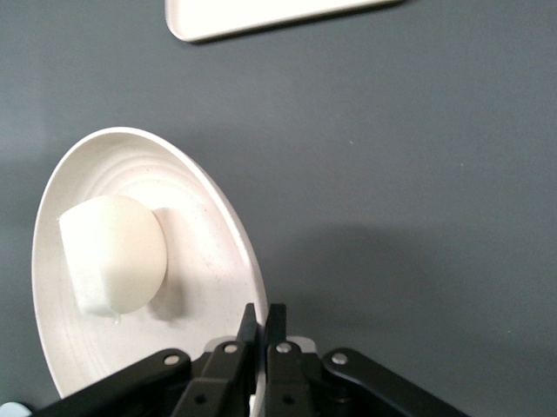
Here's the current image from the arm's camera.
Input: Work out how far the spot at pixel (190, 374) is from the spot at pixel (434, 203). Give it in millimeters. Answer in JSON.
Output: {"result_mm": 289}
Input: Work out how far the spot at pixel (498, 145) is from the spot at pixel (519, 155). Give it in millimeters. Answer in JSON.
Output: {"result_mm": 19}
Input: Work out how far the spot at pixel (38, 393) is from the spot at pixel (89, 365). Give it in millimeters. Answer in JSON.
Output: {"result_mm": 486}
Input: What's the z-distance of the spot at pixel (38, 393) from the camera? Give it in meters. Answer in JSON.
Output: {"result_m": 0.566}
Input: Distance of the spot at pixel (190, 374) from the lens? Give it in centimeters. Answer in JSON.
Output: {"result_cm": 11.1}
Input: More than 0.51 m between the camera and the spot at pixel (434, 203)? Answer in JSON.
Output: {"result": false}
